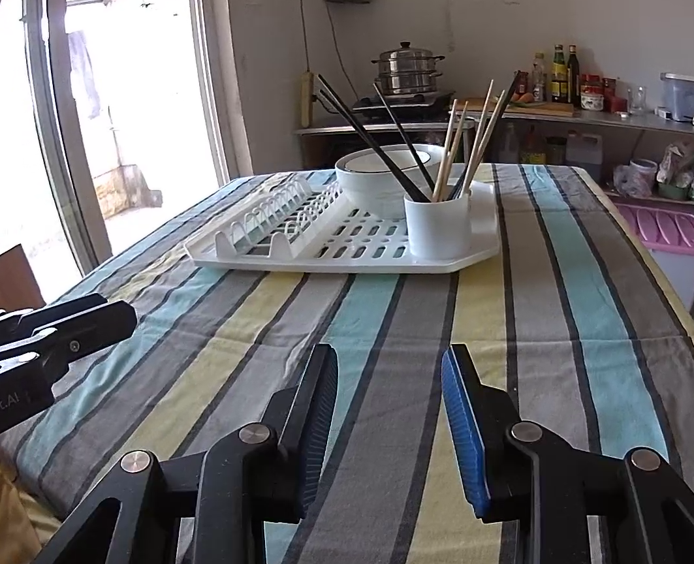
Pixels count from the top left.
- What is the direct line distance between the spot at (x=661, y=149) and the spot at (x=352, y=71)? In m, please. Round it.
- 1.37 meters.
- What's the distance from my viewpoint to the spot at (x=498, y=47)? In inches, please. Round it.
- 52 inches.
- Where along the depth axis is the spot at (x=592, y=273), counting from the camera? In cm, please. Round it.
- 32 centimeters.
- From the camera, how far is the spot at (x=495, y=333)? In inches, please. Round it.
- 11 inches.
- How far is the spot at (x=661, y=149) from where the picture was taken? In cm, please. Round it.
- 114 centimeters.
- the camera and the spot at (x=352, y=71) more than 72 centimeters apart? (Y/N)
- Y.
